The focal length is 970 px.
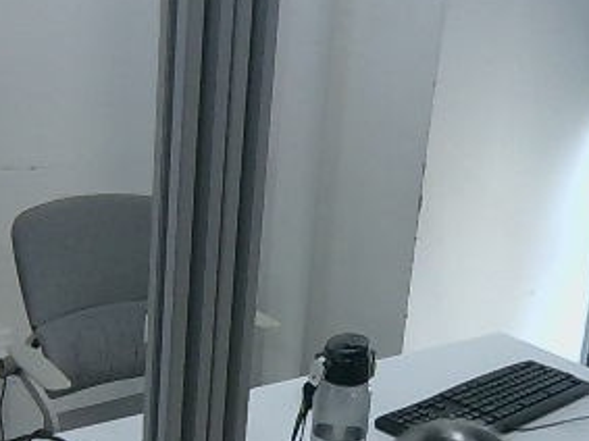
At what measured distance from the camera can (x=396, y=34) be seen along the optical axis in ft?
8.442

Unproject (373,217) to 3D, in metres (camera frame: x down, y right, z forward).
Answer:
(-0.008, 0.219, 2.682)

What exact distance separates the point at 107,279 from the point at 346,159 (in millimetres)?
793

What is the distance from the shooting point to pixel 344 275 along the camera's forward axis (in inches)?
109.27

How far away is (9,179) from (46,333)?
1.954ft

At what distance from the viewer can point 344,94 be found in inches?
107.10

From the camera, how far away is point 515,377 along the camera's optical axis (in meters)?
1.680

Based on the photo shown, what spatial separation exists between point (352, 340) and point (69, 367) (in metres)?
1.186

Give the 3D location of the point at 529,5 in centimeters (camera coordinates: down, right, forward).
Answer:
(-58.6, 64.3, 267.3)

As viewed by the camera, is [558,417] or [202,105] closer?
[202,105]

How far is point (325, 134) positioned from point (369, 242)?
33.4 centimetres

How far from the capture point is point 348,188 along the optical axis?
2.736 metres

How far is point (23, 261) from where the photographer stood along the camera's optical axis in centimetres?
214.4

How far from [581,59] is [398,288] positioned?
91.2 cm

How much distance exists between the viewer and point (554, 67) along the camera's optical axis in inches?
110.79

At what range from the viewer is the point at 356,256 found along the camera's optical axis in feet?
8.978

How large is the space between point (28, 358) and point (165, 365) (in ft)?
5.145

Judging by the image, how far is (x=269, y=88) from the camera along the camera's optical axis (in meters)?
0.587

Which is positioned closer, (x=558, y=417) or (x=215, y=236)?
(x=215, y=236)

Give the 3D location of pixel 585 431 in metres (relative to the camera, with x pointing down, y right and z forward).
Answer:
(0.336, 0.466, 1.494)
